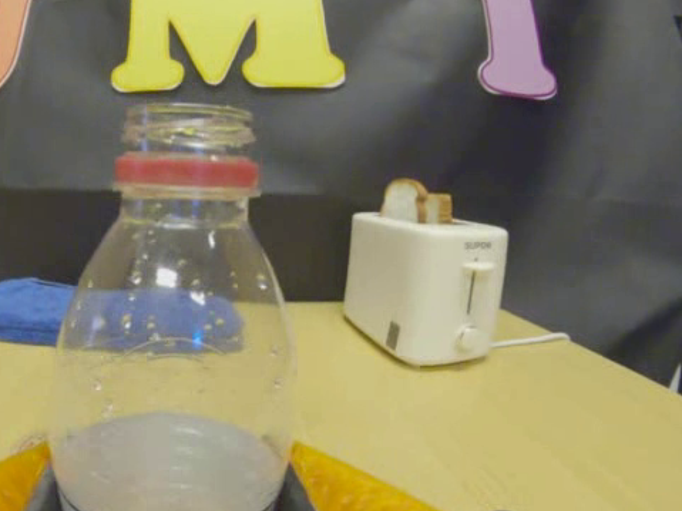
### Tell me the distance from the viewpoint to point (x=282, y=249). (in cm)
62.4

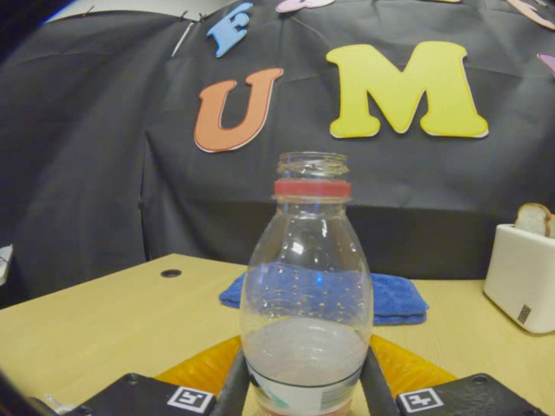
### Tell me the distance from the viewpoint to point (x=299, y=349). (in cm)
8.4

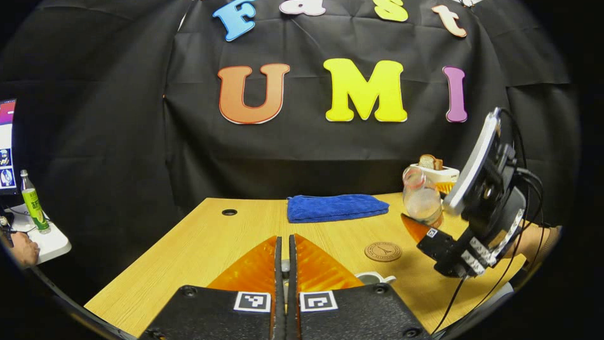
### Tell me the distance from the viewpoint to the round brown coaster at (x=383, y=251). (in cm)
41.9

